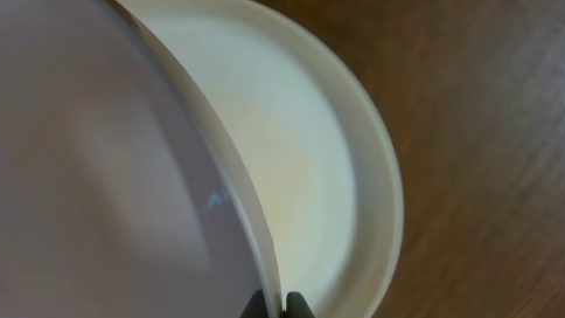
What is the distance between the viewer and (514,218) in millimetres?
166

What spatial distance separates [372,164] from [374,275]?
0.183 ft

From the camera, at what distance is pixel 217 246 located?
0.10 metres

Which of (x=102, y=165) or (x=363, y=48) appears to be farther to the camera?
(x=363, y=48)

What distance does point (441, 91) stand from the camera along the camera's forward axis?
0.16 meters

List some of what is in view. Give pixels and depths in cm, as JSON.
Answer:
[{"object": "held plate", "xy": [60, 195], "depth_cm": 11.6}]

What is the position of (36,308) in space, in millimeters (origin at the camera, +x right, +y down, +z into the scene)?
(-90, 54, 134)

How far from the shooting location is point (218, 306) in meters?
0.10

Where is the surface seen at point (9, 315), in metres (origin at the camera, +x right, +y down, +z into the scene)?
(-0.103, 0.059, 0.139)

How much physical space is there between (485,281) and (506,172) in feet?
0.17

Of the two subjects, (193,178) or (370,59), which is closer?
(193,178)

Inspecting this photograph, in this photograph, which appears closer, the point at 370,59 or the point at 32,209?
the point at 32,209

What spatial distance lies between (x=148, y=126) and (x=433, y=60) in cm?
12.0

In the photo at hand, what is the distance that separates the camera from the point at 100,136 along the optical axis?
0.340 ft

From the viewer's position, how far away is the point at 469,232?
0.562 feet

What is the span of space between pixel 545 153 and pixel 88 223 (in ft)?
0.58

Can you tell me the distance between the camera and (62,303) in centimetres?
12.9

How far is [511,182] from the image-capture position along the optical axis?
163 mm
